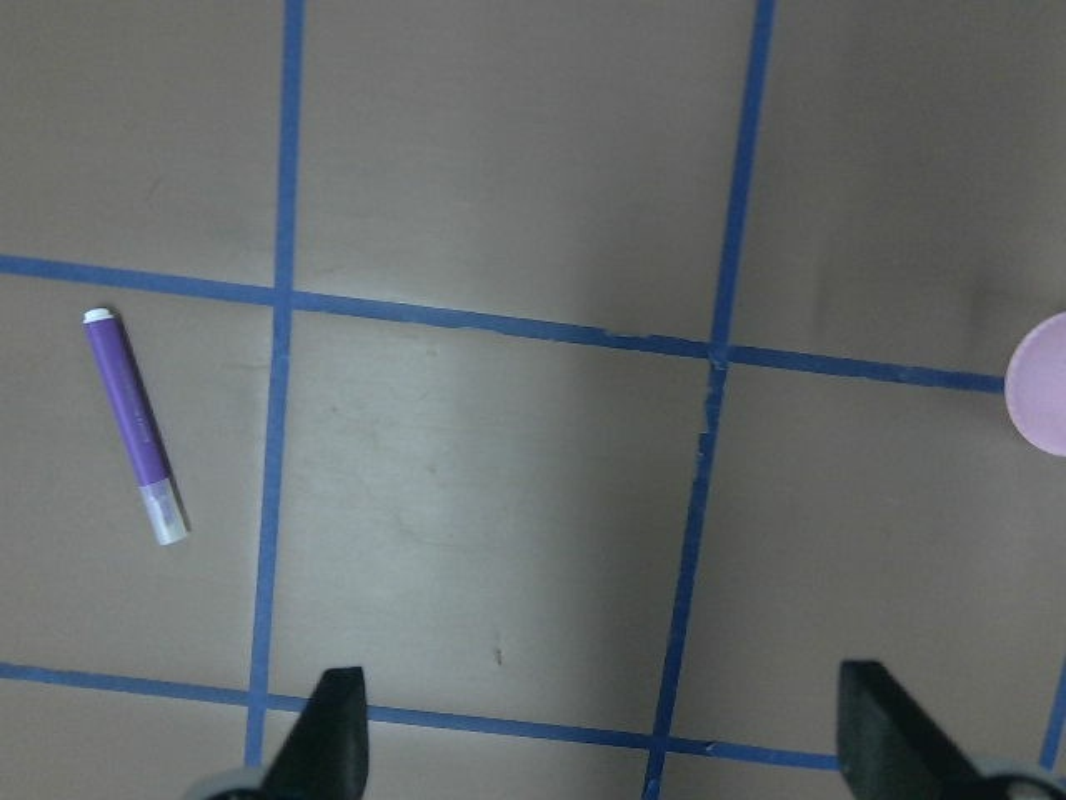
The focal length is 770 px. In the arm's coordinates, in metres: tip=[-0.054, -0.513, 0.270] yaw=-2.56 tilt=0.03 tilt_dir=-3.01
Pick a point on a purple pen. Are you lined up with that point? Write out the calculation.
Purple pen: pixel (109, 345)
Where the gripper would land: (550, 442)
Error right in the image: about -0.237 m
Error up in the image: about 0.060 m
Image right, in the arm's axes = (cos(yaw), sin(yaw)) = (cos(-2.56), sin(-2.56)) = (-0.836, -0.549)
Image up, in the arm's axes = (-sin(yaw), cos(yaw)) = (0.549, -0.836)
Move = error right * image right + error up * image up = -0.237 * (-0.836, -0.549) + 0.060 * (0.549, -0.836) = (0.231, 0.080) m
Target = tip + move = (-0.054, -0.513) + (0.231, 0.080) = (0.177, -0.433) m
Distance to move = sqrt(0.231^2 + 0.080^2) = 0.244 m
Lined up (within 0.02 m)? 0.244 >= 0.02, so no
